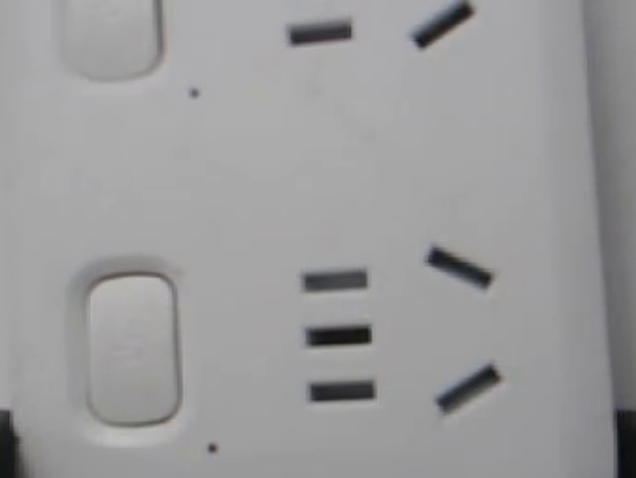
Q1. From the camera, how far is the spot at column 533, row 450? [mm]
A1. 98 mm

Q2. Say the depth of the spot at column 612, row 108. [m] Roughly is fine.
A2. 0.13 m

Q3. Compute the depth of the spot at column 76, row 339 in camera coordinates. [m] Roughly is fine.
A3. 0.11 m

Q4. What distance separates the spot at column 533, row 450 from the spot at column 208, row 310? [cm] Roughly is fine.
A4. 4 cm

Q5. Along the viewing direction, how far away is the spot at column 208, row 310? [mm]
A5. 103 mm

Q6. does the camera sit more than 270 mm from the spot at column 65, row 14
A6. no

